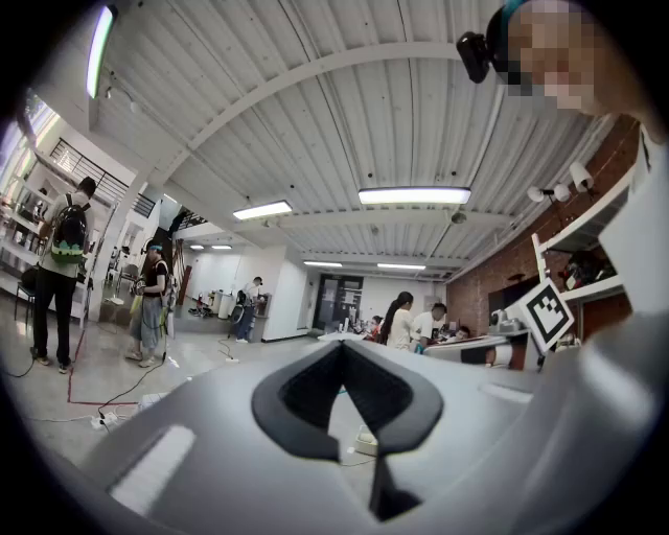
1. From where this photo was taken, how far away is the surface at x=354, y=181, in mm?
1937 millimetres from the camera.
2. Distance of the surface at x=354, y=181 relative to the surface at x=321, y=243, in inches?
Somewhere around 96.1 inches.
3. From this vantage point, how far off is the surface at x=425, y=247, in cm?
I'd say 335.2 centimetres.
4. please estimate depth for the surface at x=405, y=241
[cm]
Roughly 330.6 centimetres from the viewpoint.
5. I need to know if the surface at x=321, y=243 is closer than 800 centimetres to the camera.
yes
